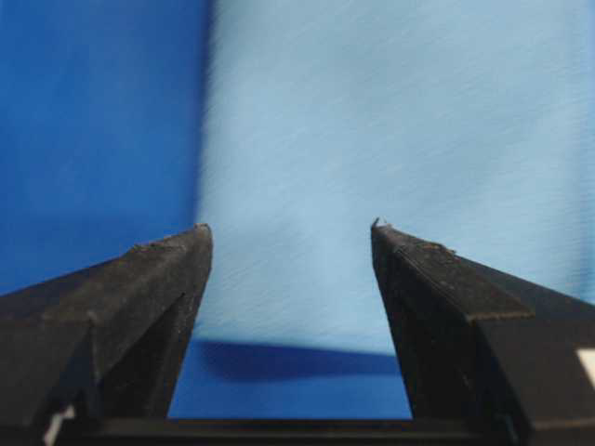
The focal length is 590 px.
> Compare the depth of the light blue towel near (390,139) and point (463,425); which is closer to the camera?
point (463,425)
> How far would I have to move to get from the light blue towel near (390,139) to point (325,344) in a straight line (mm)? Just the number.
77
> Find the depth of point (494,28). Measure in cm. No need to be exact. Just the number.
22
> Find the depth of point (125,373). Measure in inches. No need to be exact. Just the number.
5
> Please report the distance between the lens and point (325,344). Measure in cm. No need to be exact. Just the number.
21
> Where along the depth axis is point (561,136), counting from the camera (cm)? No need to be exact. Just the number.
21
